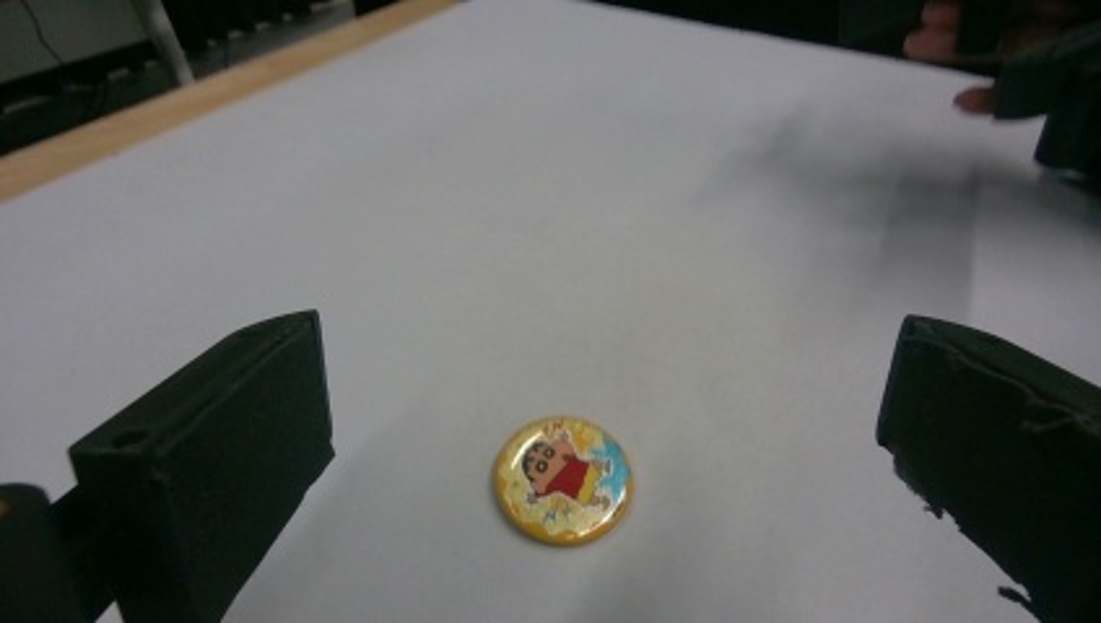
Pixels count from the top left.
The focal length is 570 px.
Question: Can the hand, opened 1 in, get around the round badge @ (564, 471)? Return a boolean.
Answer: False

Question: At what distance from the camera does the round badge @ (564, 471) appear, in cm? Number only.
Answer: 18.0

